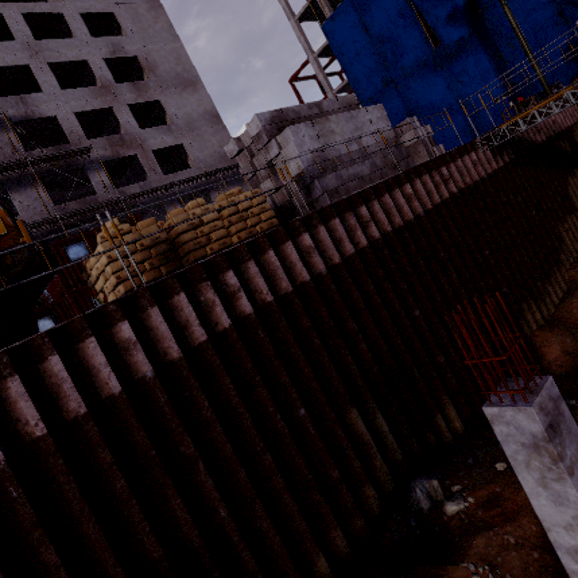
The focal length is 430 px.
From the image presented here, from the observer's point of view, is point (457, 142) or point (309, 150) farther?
point (457, 142)

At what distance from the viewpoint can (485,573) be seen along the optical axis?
6.52m

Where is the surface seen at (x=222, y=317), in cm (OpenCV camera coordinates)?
(-112, 45, 770)

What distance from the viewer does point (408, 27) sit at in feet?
98.9

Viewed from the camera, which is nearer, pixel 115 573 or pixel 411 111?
pixel 115 573

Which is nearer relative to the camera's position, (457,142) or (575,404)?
(575,404)

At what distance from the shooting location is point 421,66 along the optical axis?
30786 mm

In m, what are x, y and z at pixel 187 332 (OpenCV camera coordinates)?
(-1.66, 0.67, 7.43)

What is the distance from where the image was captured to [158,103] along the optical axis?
36116mm

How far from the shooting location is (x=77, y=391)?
635 centimetres

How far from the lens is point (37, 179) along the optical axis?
28908 mm

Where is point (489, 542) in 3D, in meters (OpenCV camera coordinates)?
(3.10, 3.84, 6.80)

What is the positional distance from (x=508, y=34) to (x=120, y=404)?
3127 centimetres

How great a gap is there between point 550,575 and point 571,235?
44.9 feet

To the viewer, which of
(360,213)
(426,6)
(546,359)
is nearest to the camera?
(360,213)

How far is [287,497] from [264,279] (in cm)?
378

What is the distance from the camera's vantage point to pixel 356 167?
11.3m

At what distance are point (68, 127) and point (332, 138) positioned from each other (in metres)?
26.7

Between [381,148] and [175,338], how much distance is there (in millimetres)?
7760

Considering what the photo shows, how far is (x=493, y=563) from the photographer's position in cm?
658

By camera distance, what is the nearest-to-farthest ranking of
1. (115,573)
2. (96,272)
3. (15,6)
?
1. (115,573)
2. (96,272)
3. (15,6)

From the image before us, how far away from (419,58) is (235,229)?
2888 cm

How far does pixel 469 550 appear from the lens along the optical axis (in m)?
6.87
